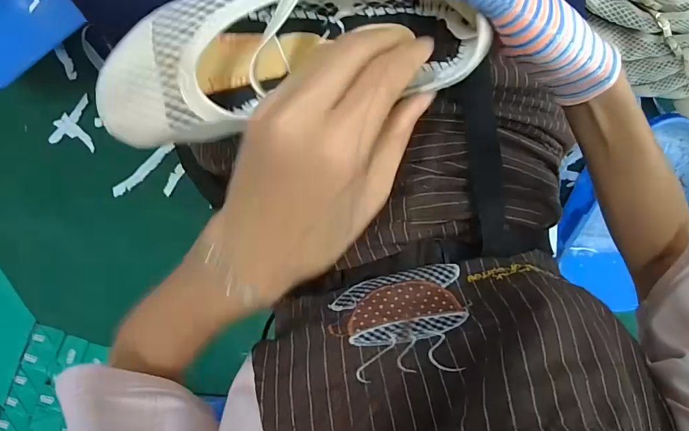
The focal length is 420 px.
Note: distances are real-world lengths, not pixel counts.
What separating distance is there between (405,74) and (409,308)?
13.9 cm

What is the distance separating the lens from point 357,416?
0.629 feet

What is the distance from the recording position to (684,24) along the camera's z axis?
33.2 cm

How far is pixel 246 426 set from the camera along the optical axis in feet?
0.661

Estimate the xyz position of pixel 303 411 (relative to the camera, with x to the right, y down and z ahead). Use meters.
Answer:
(-0.021, 0.101, 0.200)

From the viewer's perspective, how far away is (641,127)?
20.9 cm

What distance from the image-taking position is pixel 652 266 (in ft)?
0.919

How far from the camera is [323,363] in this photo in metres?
0.221

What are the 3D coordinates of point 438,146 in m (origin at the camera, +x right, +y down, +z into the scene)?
(0.070, -0.051, 0.306)

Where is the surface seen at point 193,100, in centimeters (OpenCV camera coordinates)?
(-8.1, -6.0, 20.9)

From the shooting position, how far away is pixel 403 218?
29.5 cm

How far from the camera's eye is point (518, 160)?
0.328 m

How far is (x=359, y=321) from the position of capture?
0.792 feet

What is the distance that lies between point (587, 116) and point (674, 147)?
0.789 meters
